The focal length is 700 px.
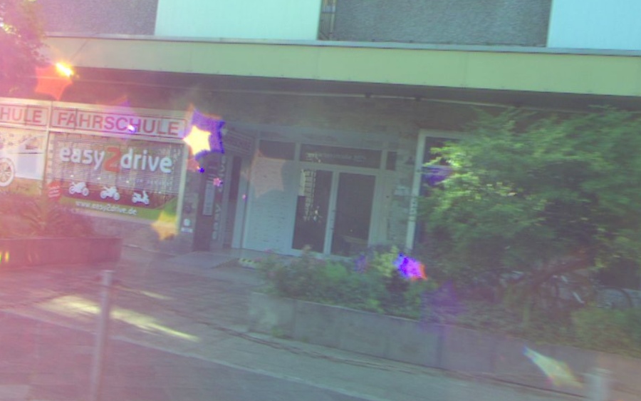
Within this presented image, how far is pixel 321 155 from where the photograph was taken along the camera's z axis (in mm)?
16661

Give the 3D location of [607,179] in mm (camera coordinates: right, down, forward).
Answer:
(2658, -183, 6765)

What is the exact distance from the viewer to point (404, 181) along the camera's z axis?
13.2m

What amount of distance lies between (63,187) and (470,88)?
32.1ft

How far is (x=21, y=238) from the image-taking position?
33.8 ft

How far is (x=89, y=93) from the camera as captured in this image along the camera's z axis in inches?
611

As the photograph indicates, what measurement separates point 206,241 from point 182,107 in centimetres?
278

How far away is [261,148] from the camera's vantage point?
17.3 m

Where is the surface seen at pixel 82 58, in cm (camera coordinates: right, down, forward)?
(-479, -275, 1390)

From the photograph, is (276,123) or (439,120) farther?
(276,123)

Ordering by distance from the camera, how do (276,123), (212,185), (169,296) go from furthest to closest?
(212,185), (276,123), (169,296)

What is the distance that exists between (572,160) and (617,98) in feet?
16.9

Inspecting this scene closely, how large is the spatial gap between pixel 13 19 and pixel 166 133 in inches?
177

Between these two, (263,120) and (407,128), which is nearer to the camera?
(407,128)

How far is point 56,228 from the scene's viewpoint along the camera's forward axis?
10890mm

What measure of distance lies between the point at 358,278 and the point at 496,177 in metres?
2.38

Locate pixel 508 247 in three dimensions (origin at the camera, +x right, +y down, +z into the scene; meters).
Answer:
(1.85, 0.45, 7.12)

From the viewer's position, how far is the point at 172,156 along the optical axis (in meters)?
14.9

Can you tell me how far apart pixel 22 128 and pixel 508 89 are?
36.2 ft

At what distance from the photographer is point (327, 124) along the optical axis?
45.1 feet

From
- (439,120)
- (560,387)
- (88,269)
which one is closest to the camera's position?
(560,387)

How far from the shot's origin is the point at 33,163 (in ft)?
52.4

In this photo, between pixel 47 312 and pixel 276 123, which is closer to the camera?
pixel 47 312
